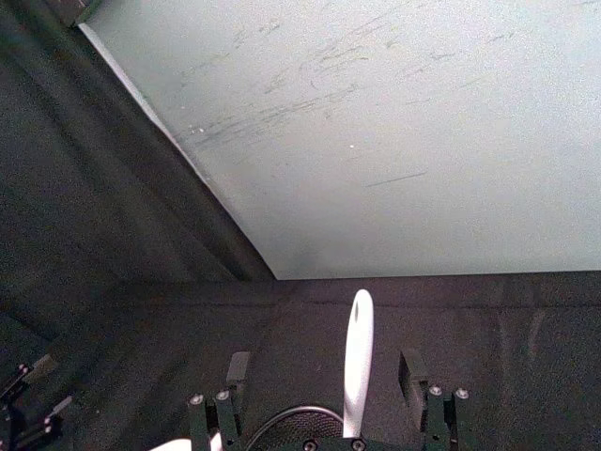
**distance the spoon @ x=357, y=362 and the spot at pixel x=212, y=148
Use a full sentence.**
A straight line from the spoon @ x=357, y=362 to the spot at pixel x=212, y=148 would be 0.778 metres long.

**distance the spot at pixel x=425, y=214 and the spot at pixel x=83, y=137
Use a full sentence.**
A straight line from the spot at pixel x=425, y=214 to the spot at pixel x=83, y=137 would be 0.754 metres long.

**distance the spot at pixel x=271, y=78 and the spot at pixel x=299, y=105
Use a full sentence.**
A straight line from the spot at pixel x=271, y=78 to the spot at pixel x=299, y=105 would be 0.069 metres long.

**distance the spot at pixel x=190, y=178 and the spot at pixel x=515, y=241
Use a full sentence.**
A straight line from the spot at pixel x=190, y=178 to the spot at pixel x=515, y=241 would be 0.718 metres long.

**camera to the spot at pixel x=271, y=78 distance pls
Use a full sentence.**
The camera is separated from the spot at pixel x=271, y=78 by 0.674 metres.

